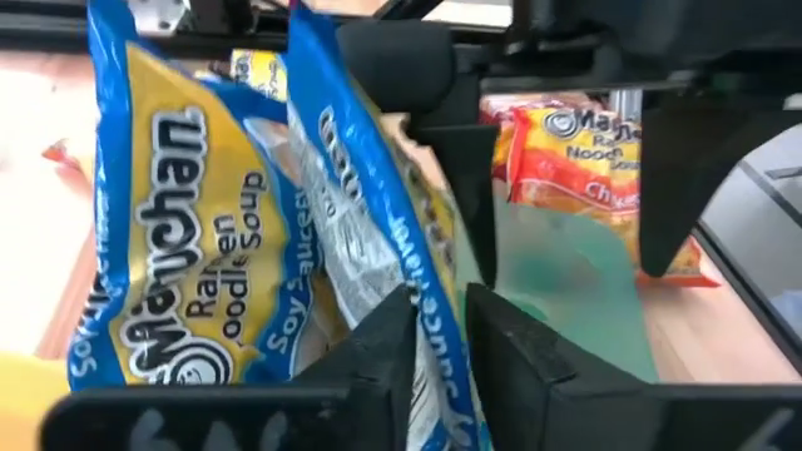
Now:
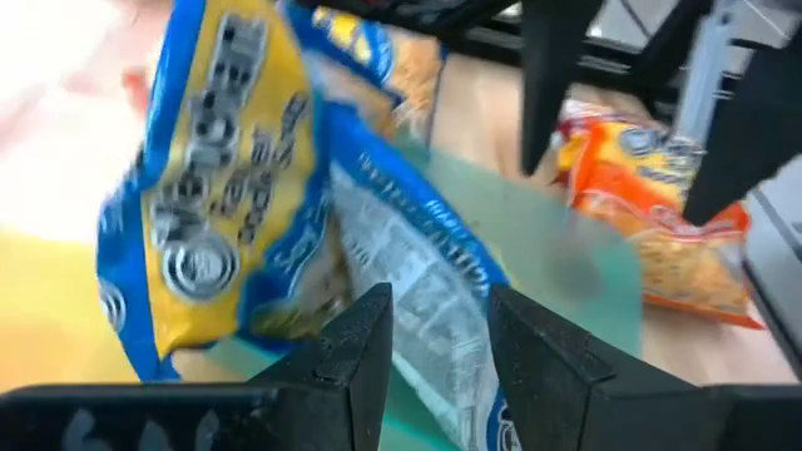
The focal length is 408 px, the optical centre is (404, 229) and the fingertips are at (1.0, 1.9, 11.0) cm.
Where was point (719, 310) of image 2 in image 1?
[674, 274]
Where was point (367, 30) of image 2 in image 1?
[284, 59]
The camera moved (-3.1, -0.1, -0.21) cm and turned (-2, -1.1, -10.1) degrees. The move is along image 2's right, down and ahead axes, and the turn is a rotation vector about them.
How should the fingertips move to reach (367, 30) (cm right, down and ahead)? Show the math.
Match in image 1: (284, 59)
Lens distortion: small
Corrected for the turn = (284, 59) rotated by (2, 1.1, 10.1) degrees = (324, 25)
Parallax in x = 324 − 367 = -43 px
Pixels from centre = 324 − 404 = -80 px
Depth = (focal length × move right − pixels from centre × move ahead) / parallax = (408 × (-3.1) − (-80) × (-0.21)) / (-43) = (-1264.8 − 16.8) / (-43) = -1281.6 / (-43) = 29.8 cm
Right of the camera = (x − centre x) × depth / focal length = (367 − 404) × 29.8 / 408 = -2.7 cm
Down from the camera = (y − centre y) × depth / focal length = (30 − 229) × 29.8 / 408 = -14.5 cm
From the fingertips = (right, down, depth) − fingertips = (-2.7, -14.5, 29.8) − (1.0, 1.9, 11.0) = (-3.7, -16.4, 18.8) cm
Between the fingers? no
